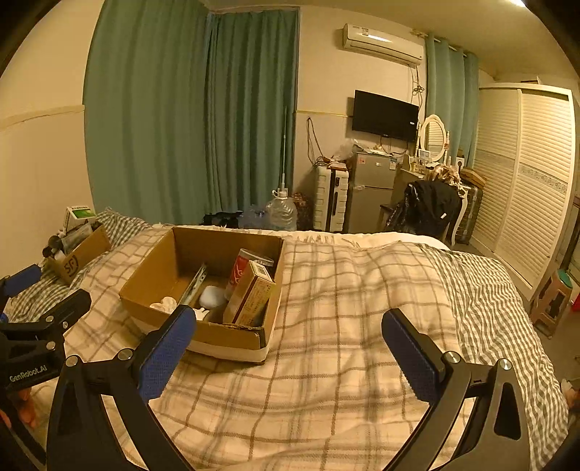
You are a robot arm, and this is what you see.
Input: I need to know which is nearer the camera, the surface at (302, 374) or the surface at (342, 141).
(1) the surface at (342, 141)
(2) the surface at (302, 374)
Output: 2
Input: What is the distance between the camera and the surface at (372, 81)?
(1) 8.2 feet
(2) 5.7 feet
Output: 2
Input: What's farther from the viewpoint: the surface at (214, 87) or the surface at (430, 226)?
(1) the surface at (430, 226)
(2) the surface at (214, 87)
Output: 2
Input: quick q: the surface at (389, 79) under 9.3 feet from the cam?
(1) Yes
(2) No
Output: 1
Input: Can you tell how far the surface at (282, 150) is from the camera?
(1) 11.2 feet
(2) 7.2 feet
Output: 2
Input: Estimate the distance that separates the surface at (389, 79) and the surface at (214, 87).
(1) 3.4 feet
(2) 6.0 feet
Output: 2
